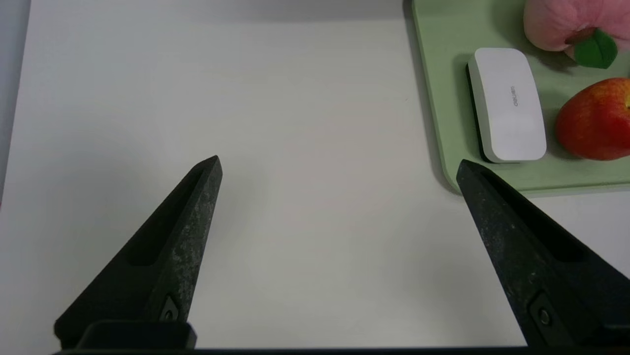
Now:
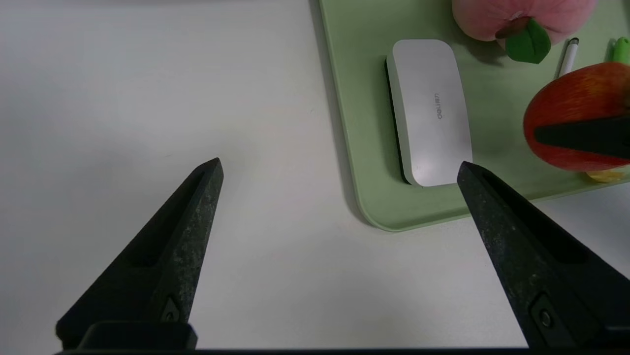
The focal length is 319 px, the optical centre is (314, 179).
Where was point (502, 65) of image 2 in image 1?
[571, 73]
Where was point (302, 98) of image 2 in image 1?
[400, 90]
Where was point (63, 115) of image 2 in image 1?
[230, 92]
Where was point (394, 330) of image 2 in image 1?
[475, 285]
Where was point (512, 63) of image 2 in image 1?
[581, 71]
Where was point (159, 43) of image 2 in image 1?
[297, 48]
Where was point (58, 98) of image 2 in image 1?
[228, 81]
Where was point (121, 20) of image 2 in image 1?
[272, 32]
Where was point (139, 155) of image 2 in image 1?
[278, 123]
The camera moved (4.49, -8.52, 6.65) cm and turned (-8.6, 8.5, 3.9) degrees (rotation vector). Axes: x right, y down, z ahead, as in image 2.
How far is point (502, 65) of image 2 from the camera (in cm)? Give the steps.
Same point in image 1: (571, 73)
Lens distortion: small
Corrected for the turn = (571, 73) rotated by (8.6, -8.5, -3.9) degrees = (505, 15)
Disparity in y = 15 - 65 = -50 px
Pixels from centre = 15 - 179 = -164 px
Depth = (focal length * move down - pixels from centre * move ahead) / disparity = (319 * (-8.52) - (-164) * 6.65) / (-50) = (-2717.88 - (-1090.6)) / (-50) = -1627.28 / (-50) = 32.5 cm
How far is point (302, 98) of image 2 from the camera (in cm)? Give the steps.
Same point in image 1: (400, 90)
Lens distortion: small
Corrected for the turn = (400, 90) rotated by (8.6, -8.5, -3.9) degrees = (346, 35)
Disparity in y = 35 - 98 = -63 px
Pixels from centre = 35 - 179 = -144 px
Depth = (focal length * move down - pixels from centre * move ahead) / disparity = (319 * (-8.52) - (-144) * 6.65) / (-63) = (-2717.88 - (-957.6)) / (-63) = -1760.28 / (-63) = 27.9 cm
